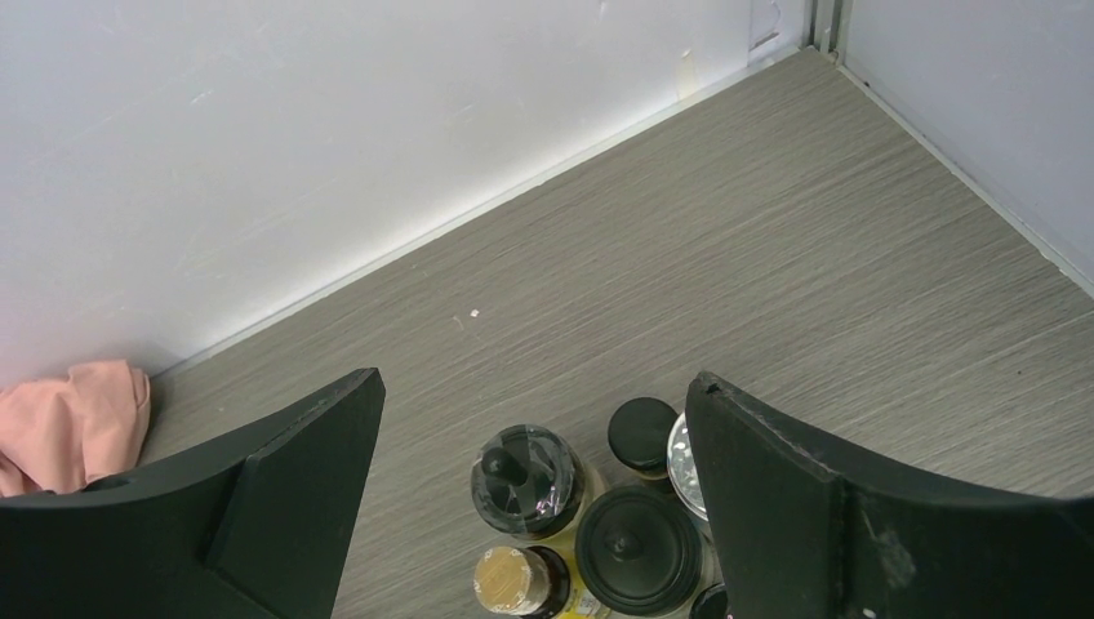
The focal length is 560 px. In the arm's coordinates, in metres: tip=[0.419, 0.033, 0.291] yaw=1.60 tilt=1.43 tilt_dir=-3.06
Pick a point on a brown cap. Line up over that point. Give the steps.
Brown cap: pixel (511, 570)
Going straight down, the gripper lands at: (644, 509)
Error right in the image ≈ -0.056 m
Error up in the image ≈ -0.029 m
Image right, in the arm's axes = (cos(yaw), sin(yaw)) = (cos(1.60), sin(1.60)) = (-0.029, 1.000)
Image up, in the arm's axes = (-sin(yaw), cos(yaw)) = (-1.000, -0.029)
Move = error right · image right + error up · image up = -0.056 · (-0.029, 1.000) + (-0.029) · (-1.000, -0.029) = (0.031, -0.055) m
Goal = tip + move = (0.419, 0.033) + (0.031, -0.055) = (0.450, -0.022) m
Distance to move = √(0.031² + (-0.055)²) = 0.063 m
Already lined up (within 0.02 m)? 0.063 ≥ 0.02, so no
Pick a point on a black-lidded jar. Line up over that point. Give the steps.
Black-lidded jar: pixel (644, 551)
Going straight down, the gripper lands at: (644, 509)
Error right in the image ≈ -0.003 m
Error up in the image ≈ -0.019 m
Image right, in the arm's axes = (cos(yaw), sin(yaw)) = (cos(1.60), sin(1.60)) = (-0.029, 1.000)
Image up, in the arm's axes = (-sin(yaw), cos(yaw)) = (-1.000, -0.029)
Move = error right · image right + error up · image up = -0.003 · (-0.029, 1.000) + (-0.019) · (-1.000, -0.029) = (0.019, -0.002) m
Goal = tip + move = (0.419, 0.033) + (0.019, -0.002) = (0.438, 0.031) m
Distance to move = √(0.019² + (-0.002)²) = 0.019 m
Already lined up (within 0.02 m)? 0.019 < 0.02, so yes
